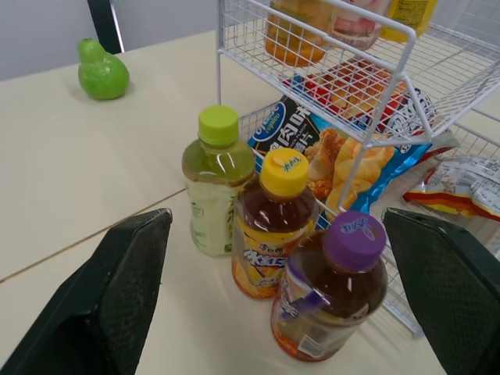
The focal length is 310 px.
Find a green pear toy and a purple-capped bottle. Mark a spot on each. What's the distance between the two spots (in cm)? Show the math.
Green pear toy: pixel (103, 69), depth: about 46.8 cm
Purple-capped bottle: pixel (332, 290), depth: about 17.4 cm
Gap in the image plane: about 36.4 cm
Depth gap = 46.8 - 17.4 = 29.4 cm
Distance = sqrt(gap in the image plane^2 + depth gap^2) = sqrt(36.4^2 + 29.4^2) = 46.8 cm
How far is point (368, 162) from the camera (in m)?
0.296
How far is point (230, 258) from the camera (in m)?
0.315
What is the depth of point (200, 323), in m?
0.269
